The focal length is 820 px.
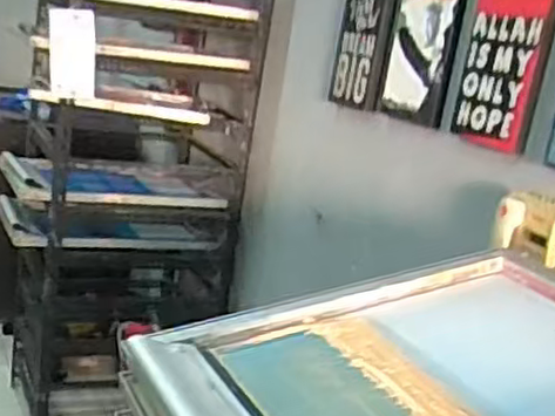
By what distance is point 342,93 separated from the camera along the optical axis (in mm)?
2351

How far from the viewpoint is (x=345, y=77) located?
2.330m

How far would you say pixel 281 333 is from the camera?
1.190 m

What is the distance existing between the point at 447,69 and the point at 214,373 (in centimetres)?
110.7

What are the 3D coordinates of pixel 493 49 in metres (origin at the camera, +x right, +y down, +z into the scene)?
(0.453, -0.333, 1.781)

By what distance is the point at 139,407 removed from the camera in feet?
3.507

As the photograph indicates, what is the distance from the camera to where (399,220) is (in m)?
2.159

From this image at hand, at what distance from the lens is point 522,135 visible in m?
1.679

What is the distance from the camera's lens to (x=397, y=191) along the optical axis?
2158mm

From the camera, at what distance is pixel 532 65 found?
1.676m

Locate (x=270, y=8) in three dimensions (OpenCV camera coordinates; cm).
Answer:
(-2.8, -67.0, 278.6)

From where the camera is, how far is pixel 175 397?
0.960m

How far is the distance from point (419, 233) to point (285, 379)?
1074 millimetres

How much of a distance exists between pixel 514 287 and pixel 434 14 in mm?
874

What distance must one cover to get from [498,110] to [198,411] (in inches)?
42.38

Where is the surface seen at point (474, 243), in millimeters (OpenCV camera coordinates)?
(439, 81, 1871)

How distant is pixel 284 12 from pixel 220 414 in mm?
2107
